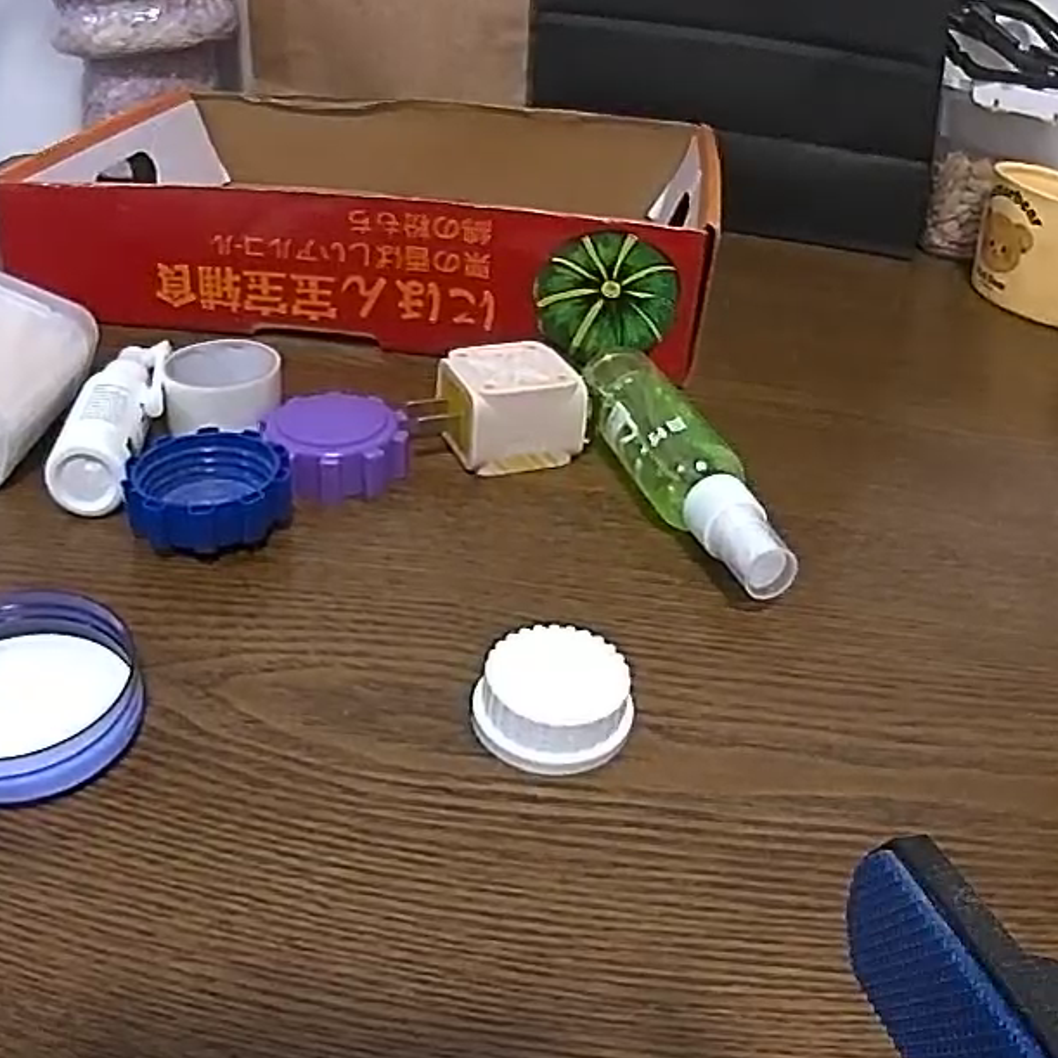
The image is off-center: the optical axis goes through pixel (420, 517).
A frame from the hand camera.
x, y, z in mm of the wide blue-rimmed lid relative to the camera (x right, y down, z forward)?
[-103, 43, 267]

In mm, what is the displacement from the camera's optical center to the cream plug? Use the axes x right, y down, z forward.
[35, -41, 355]

